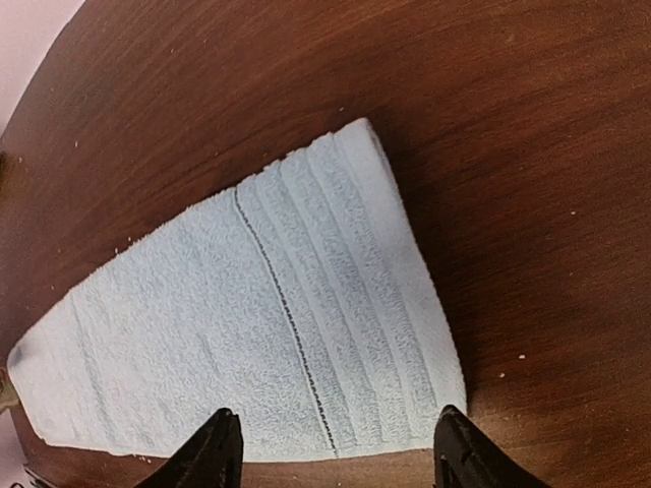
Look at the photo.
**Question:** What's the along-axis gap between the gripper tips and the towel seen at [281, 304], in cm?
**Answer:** Roughly 7.9 cm ahead of the tips.

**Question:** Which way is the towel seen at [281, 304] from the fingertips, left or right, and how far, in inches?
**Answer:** My estimate is 1.0 in left.

